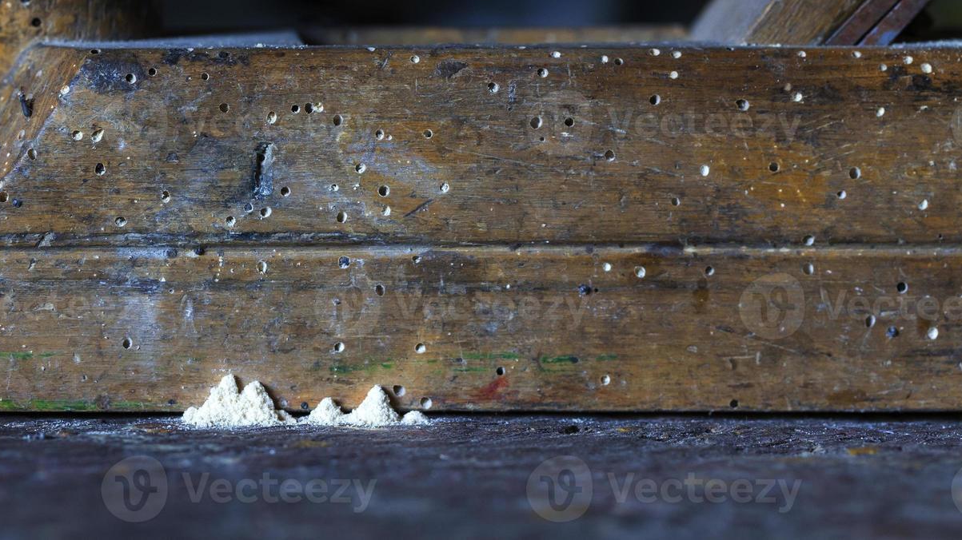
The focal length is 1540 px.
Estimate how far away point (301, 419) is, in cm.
29.5
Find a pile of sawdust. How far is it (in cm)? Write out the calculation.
Location: (267, 414)
Opposite edges: (187, 410), (429, 422)
Span in pixels = sqrt((429 - 187)^2 + (422 - 410)^2) = 242 px
True span ≈ 4.6 cm
Depth = focal length * true span / span in pixels = 1540 * 4.6 / 242 = 29.3 cm
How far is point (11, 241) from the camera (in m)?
0.292
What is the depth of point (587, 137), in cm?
29.4
